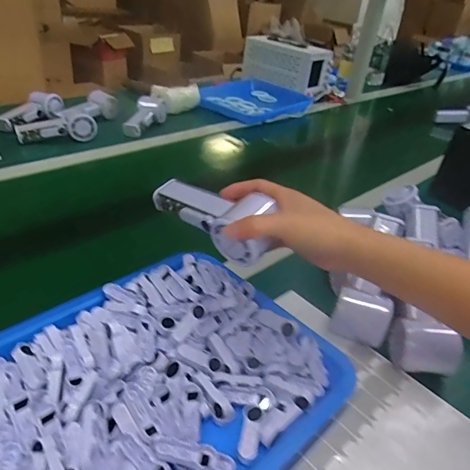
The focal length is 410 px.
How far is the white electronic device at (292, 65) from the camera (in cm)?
137.1
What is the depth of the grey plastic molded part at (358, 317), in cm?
46.9
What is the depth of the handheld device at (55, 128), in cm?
87.2
